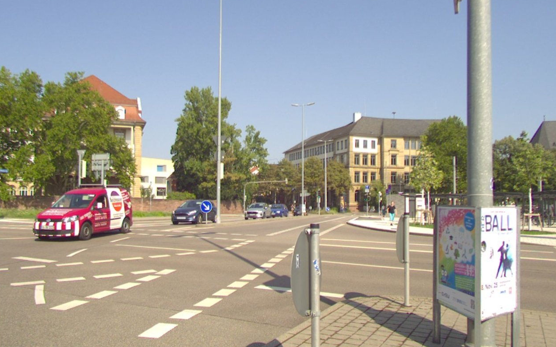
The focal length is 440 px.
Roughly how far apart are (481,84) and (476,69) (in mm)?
140

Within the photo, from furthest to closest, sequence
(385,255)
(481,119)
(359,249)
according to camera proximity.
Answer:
1. (359,249)
2. (385,255)
3. (481,119)

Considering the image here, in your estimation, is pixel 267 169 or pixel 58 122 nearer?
pixel 58 122

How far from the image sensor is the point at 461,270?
905 centimetres

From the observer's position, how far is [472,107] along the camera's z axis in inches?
149

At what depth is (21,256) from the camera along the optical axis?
10.6 metres

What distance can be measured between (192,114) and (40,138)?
26.9 meters

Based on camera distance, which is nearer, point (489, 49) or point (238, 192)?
point (489, 49)

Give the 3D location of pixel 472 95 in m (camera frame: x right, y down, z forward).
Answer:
(1.60, -0.63, 3.81)

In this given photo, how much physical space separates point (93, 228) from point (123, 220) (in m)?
1.97

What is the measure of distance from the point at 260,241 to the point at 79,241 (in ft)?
20.2

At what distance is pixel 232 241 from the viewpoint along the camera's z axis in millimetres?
14590

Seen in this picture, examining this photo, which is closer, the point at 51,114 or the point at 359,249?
the point at 359,249

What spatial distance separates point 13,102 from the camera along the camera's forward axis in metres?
55.1

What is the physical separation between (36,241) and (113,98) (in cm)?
6734

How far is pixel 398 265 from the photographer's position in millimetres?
9579

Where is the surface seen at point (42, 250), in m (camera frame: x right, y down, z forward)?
(-6.63, 2.12, 11.89)

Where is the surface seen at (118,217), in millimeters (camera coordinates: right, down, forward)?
(-6035, 1616, 16178)

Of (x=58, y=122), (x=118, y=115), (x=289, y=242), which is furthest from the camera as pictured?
(x=118, y=115)

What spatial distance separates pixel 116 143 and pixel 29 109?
1204cm

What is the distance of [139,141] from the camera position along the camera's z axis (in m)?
75.2

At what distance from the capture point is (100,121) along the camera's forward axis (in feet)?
188

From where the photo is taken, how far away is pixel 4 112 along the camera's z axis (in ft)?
196
